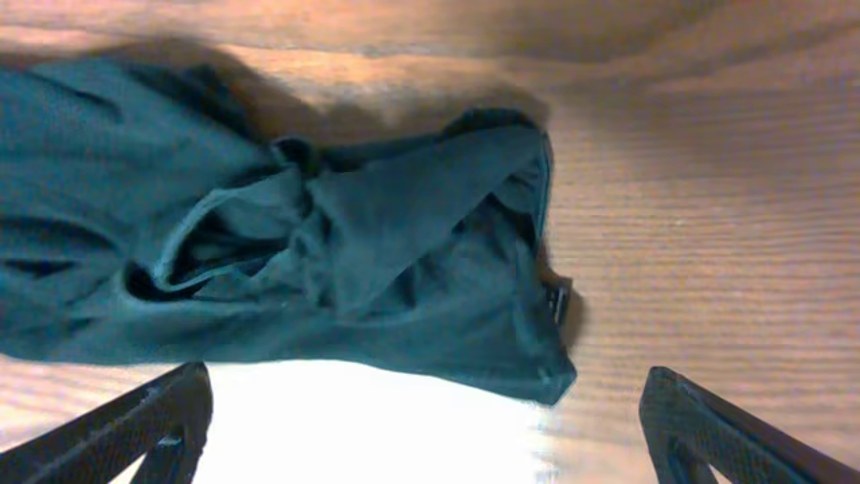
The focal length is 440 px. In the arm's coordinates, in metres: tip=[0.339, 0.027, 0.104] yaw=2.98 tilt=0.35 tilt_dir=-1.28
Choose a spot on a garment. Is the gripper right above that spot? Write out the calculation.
Garment: at (210, 246)
Where the gripper would land: (462, 292)
Gap right in the picture: about -0.119 m
Gap up in the picture: about 0.018 m
Picture right, in the arm's axes = (cos(yaw), sin(yaw)) = (cos(2.98), sin(2.98)) = (-0.987, 0.161)
Picture up, in the arm's axes = (-sin(yaw), cos(yaw)) = (-0.161, -0.987)
Move = gap right * picture right + gap up * picture up = -0.119 * (-0.987, 0.161) + 0.018 * (-0.161, -0.987) = (0.115, -0.037) m
Goal = tip + move = (0.339, 0.027) + (0.115, -0.037) = (0.454, -0.010) m
Distance to move = sqrt(0.115^2 + (-0.037)^2) = 0.121 m
Lined up (within 0.02 m)? 0.121 >= 0.02, so no
